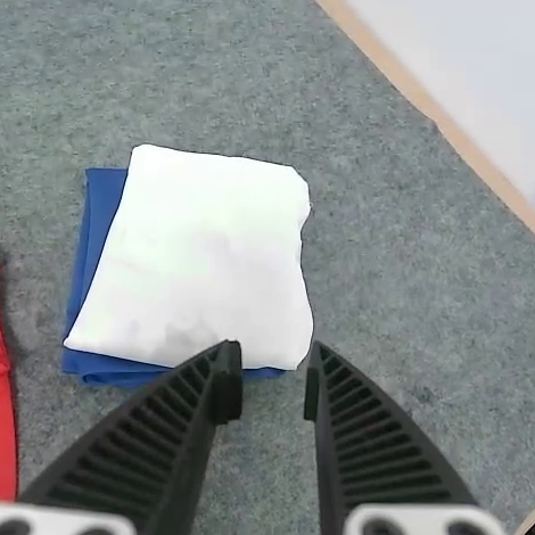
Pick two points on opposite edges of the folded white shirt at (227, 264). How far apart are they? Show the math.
Actual span: about 12.0 cm
Edges: (103, 248), (303, 275)
Span in pixels = sqrt((303 - 103)^2 + (275 - 248)^2) = 202 px
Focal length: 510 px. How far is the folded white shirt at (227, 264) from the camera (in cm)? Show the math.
Depth = focal length * actual span / span in pixels = 510 * 12.0 / 202 = 30.3 cm
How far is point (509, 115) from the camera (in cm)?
40.5
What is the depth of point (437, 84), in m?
0.43
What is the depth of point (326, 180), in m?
0.39
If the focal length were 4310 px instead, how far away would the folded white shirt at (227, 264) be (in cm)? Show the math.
Depth = focal length * actual span / span in pixels = 4310 * 12.0 / 202 = 256.0 cm
